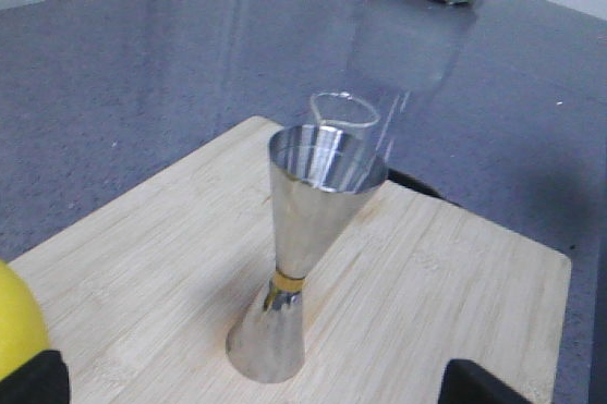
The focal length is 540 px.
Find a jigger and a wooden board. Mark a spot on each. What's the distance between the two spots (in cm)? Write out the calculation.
Jigger: at (315, 151), depth ≈ 22.7 cm
Wooden board: at (143, 285), depth ≈ 29.4 cm
Offset across the image ≈ 10.7 cm
Depth offset = 29.4 - 22.7 = 6.7 cm
Total distance = √(offset across the image² + depth offset²) = √(10.7² + 6.7²) = 12.6 cm
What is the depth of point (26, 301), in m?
0.204
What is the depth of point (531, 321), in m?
0.334
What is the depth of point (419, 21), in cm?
87.2
